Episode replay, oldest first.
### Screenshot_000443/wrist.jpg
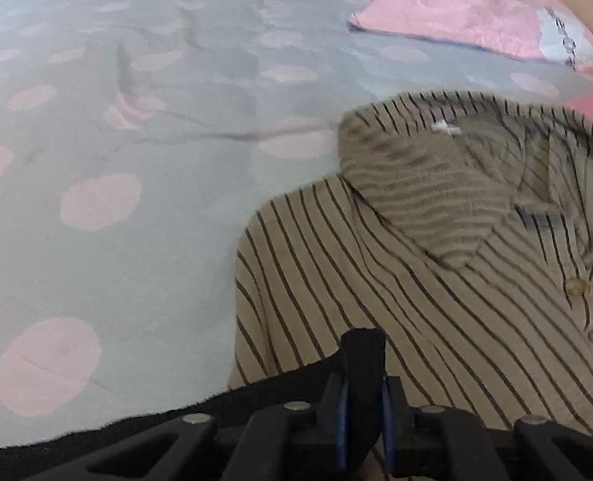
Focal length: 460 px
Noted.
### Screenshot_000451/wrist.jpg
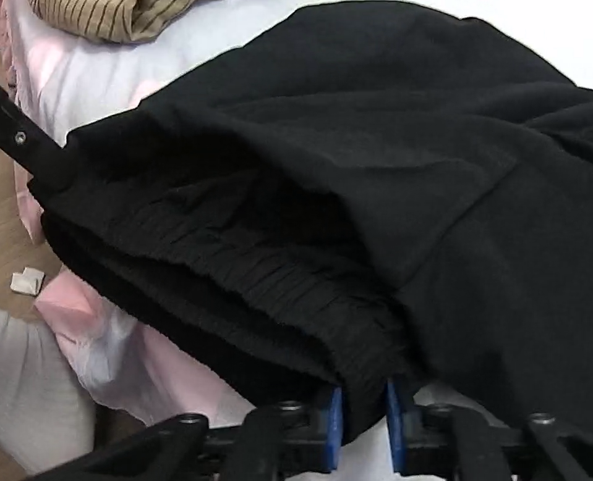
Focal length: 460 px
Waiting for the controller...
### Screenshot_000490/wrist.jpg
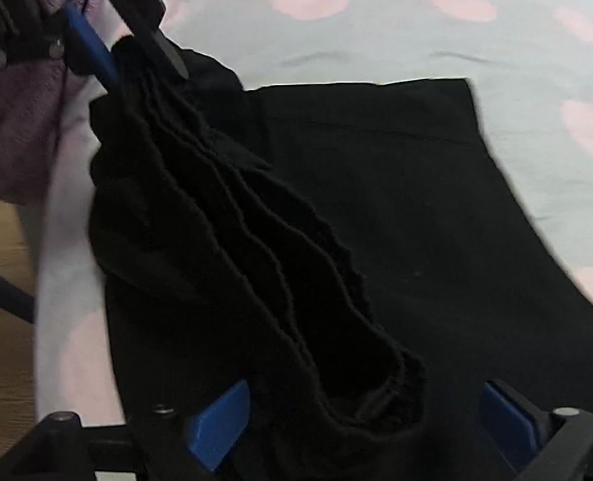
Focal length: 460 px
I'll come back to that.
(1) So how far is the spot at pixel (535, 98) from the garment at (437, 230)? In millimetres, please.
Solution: approximately 183 mm
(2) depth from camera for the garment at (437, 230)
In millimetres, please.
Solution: approximately 251 mm
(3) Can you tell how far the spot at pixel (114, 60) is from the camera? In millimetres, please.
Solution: approximately 179 mm
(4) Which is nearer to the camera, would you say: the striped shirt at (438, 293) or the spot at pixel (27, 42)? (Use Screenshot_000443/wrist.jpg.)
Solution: the striped shirt at (438, 293)
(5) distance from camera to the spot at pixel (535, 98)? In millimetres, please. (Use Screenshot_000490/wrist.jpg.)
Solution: approximately 335 mm
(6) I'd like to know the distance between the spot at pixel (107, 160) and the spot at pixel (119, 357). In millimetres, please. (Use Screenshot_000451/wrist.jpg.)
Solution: approximately 100 mm
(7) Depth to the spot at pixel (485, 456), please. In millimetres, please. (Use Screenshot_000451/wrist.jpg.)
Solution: approximately 68 mm
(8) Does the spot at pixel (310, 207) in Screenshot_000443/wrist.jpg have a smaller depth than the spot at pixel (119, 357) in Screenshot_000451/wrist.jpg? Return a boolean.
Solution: false
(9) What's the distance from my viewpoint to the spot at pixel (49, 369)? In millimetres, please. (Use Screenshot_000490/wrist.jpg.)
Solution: approximately 236 mm
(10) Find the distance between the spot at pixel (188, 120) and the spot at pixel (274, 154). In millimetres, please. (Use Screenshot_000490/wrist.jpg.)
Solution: approximately 92 mm
